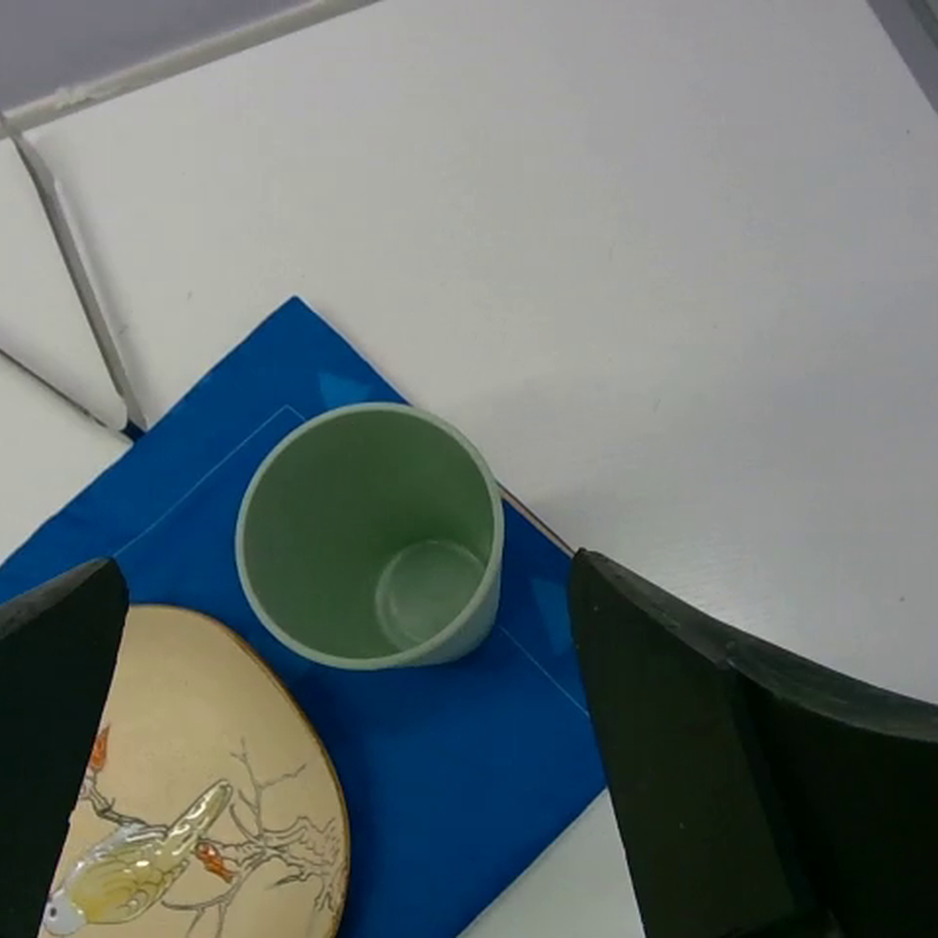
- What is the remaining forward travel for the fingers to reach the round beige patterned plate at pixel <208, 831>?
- 1.7 cm
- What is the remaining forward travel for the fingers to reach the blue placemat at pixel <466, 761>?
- 3.7 cm
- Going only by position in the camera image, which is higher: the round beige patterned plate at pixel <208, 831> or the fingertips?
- The fingertips
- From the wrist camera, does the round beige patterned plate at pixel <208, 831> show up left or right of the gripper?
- Left
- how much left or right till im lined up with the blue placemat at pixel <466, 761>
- 4.6 cm to the right
